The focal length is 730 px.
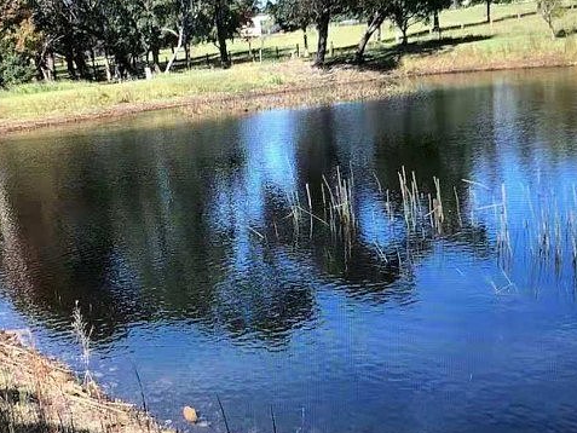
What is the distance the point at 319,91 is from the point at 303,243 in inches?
1448

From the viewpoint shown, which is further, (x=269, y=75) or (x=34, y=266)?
(x=269, y=75)

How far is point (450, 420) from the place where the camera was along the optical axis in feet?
32.8

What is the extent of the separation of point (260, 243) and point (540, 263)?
649 cm

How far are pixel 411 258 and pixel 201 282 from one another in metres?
4.64

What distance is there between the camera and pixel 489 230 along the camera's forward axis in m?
17.6

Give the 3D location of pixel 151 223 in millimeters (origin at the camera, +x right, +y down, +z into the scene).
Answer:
(-3989, 194, 21182)

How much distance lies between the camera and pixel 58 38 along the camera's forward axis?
2626 inches

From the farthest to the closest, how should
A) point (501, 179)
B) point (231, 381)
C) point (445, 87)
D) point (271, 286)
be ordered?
1. point (445, 87)
2. point (501, 179)
3. point (271, 286)
4. point (231, 381)

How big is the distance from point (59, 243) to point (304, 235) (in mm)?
6871

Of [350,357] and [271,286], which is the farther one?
[271,286]

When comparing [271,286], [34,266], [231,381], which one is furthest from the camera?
[34,266]

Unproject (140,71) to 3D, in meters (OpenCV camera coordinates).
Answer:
(-14.83, -14.52, 72.01)

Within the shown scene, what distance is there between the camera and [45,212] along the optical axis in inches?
943

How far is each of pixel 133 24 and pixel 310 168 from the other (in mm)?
40024

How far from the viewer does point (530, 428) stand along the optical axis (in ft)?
32.0

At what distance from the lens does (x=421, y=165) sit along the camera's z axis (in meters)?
25.0

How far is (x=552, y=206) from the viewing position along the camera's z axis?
1842 centimetres

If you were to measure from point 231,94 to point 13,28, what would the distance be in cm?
2147

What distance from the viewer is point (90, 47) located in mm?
69036

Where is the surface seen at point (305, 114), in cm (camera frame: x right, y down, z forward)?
(97, -596, 4254)

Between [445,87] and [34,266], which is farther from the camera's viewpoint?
[445,87]

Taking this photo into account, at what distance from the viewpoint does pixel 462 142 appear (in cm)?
2840
